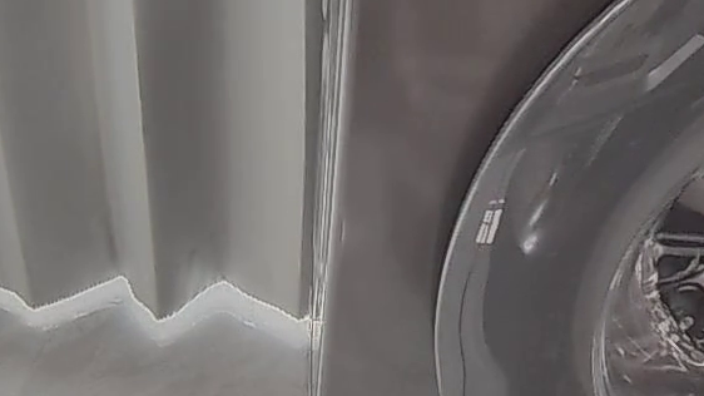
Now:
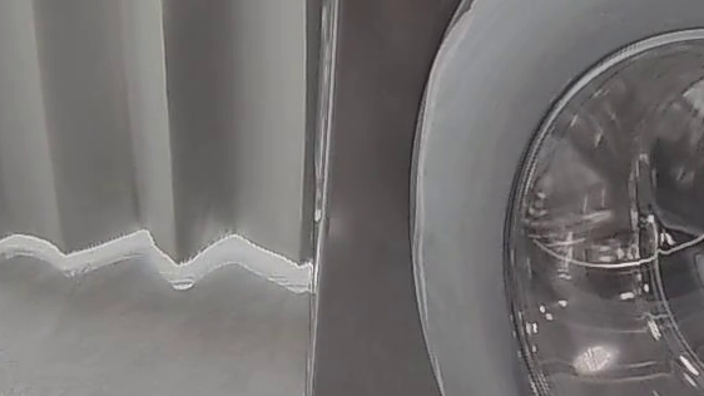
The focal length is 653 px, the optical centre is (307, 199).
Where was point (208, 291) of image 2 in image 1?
[192, 351]
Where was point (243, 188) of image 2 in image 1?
[233, 231]
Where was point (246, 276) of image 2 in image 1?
[236, 330]
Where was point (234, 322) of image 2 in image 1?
[221, 391]
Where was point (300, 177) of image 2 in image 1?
[298, 219]
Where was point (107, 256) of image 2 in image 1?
[79, 308]
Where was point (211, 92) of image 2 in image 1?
[193, 126]
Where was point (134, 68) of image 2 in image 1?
[105, 99]
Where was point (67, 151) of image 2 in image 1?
[31, 193]
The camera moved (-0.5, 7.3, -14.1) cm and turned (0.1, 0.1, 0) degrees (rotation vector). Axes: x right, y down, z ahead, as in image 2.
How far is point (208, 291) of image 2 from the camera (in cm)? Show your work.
Same point in image 1: (192, 351)
Lens distortion: small
Corrected for the turn = (192, 351) rotated by (-0.1, -0.1, 0) degrees = (191, 352)
Disparity in y = 352 - 291 = 61 px
Pixels from centre = 352 - 199 = 153 px
Depth = (focal length × move down - pixels from centre × move ahead) / disparity = (653 × 7.3 - 153 × (-14.1)) / 61 = (4766.9 - (-2157.3)) / 61 = 6924.2 / 61 = 113.5 cm
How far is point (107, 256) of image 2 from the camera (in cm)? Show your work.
Same point in image 1: (79, 308)
Lens distortion: too large to triangulate
Estimated depth ≈ 118.0 cm
